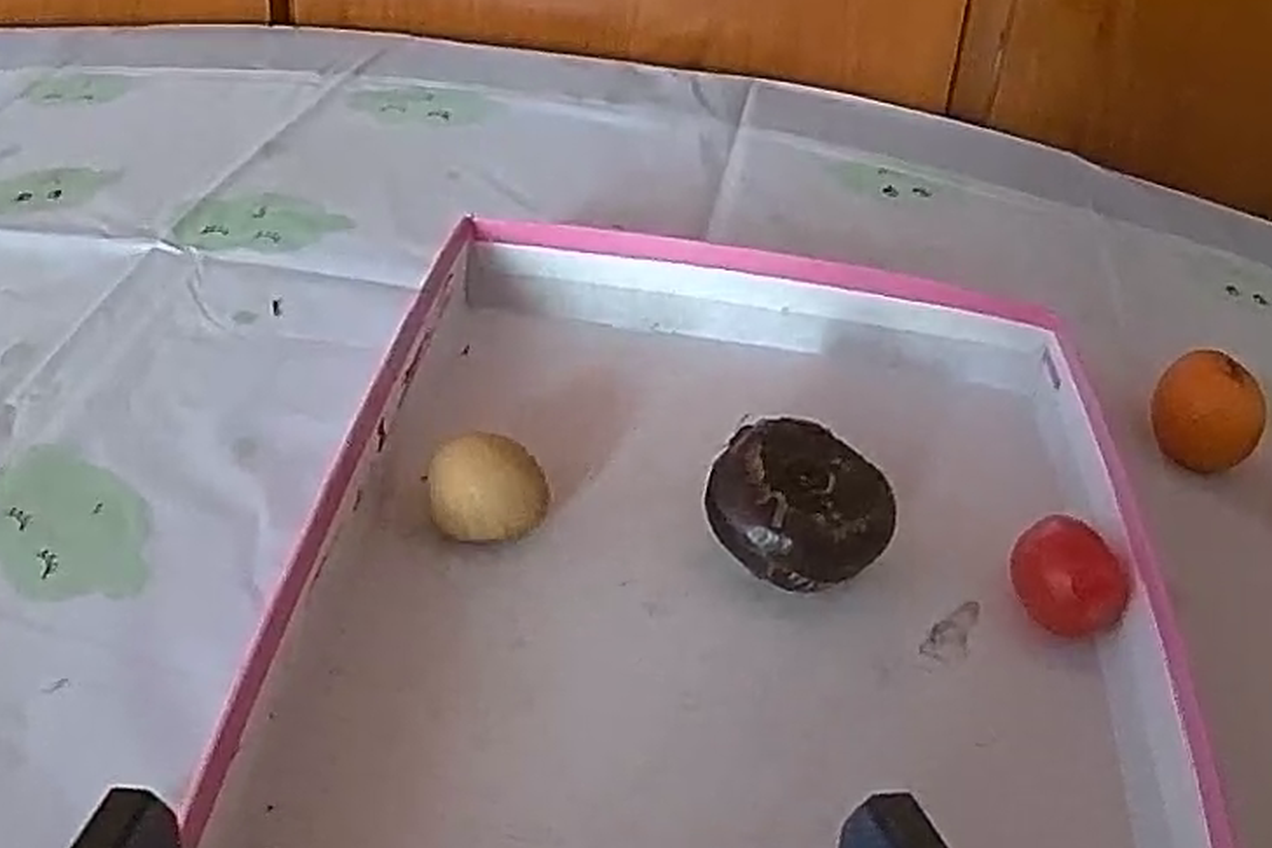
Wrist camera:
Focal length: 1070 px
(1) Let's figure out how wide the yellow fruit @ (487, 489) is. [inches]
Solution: 1.1 in.
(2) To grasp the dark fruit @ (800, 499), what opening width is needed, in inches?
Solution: 1.7 in.
